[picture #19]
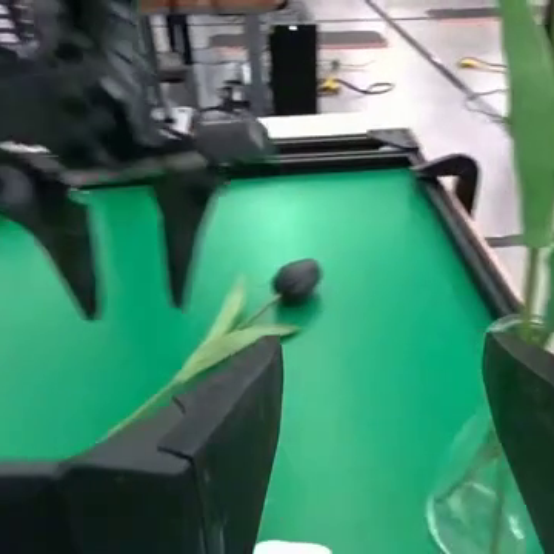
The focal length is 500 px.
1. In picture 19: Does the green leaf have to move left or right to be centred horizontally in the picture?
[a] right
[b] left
b
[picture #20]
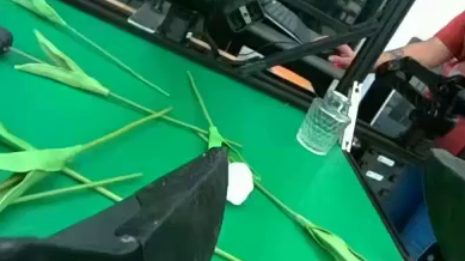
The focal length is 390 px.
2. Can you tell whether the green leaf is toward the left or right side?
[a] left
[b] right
a
